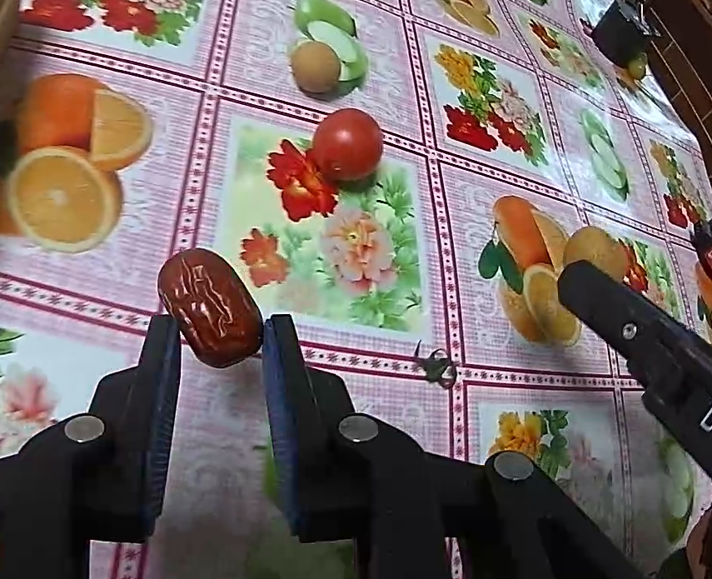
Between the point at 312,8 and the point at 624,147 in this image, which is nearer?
the point at 312,8

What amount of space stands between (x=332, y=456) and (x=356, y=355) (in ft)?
0.400

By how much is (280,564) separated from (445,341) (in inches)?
4.57

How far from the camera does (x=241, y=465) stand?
16.7 centimetres

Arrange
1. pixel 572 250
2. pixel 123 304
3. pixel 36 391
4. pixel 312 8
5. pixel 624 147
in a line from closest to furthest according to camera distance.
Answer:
pixel 36 391
pixel 123 304
pixel 572 250
pixel 312 8
pixel 624 147

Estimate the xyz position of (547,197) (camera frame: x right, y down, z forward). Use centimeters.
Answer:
(12.5, -5.3, 30.9)

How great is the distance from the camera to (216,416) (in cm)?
16.9

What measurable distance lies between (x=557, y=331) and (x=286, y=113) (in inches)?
7.23

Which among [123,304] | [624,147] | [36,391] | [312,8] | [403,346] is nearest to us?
[36,391]

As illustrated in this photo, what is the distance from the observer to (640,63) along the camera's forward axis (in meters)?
0.486

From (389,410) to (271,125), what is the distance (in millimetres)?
140

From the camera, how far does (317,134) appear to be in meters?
0.220

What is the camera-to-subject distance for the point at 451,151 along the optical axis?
28.5cm

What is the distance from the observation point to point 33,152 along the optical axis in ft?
0.555

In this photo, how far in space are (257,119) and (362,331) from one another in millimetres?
111

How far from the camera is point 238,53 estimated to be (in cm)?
24.1

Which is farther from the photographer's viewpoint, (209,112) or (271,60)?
(271,60)

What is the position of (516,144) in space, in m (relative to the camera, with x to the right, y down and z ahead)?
(0.110, -0.089, 0.320)

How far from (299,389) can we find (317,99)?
19.6 centimetres

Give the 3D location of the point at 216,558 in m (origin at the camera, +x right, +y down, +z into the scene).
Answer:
(-0.039, 0.091, 0.150)

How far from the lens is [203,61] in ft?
0.752

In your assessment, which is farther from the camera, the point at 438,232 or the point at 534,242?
the point at 534,242

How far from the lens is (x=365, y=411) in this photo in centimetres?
19.6
